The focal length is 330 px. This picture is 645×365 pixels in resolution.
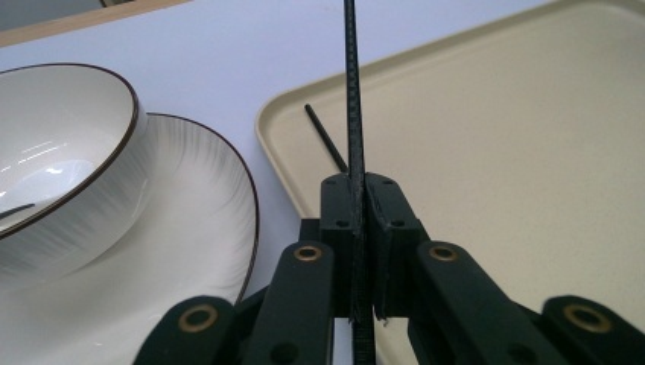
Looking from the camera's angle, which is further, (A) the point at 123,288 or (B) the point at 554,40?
(B) the point at 554,40

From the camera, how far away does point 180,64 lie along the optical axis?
291 mm

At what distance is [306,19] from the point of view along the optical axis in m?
0.332

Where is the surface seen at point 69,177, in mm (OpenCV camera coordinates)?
(-143, -3, 185)

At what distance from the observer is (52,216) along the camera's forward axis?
0.378ft

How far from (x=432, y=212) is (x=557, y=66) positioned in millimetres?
187

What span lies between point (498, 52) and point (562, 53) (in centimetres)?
5.2

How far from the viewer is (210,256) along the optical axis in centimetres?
17.2

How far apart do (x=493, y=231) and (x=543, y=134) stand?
3.62 inches

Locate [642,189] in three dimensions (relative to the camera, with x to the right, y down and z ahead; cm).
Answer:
(18.8, 0.4, 19.3)

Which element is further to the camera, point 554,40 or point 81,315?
point 554,40

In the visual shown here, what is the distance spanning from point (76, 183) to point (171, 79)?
0.419ft

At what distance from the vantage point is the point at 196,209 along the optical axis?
190 mm

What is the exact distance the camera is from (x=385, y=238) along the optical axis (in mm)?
77

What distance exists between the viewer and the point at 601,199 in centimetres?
18.9

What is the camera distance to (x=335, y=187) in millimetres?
96

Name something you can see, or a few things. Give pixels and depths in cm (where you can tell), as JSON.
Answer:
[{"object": "white bowl", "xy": [69, 143], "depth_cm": 18.5}, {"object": "thin black chopstick", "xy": [352, 92]}, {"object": "white plate", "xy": [190, 234], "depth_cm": 18.0}, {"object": "beige tray", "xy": [517, 137], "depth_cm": 22.1}]

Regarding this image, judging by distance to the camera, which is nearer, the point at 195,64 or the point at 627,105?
the point at 627,105
